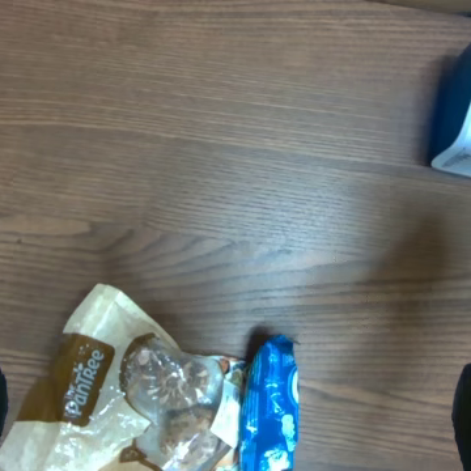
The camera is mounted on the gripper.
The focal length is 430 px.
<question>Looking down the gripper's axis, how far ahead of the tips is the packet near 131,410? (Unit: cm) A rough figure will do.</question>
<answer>18cm</answer>
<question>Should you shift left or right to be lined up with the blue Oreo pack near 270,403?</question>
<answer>right</answer>
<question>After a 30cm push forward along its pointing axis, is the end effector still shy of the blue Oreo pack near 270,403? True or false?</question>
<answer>false</answer>
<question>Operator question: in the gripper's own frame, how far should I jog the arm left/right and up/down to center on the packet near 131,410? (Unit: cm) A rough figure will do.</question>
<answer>8cm left, 21cm down</answer>
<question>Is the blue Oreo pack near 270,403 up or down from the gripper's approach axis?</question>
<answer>down</answer>
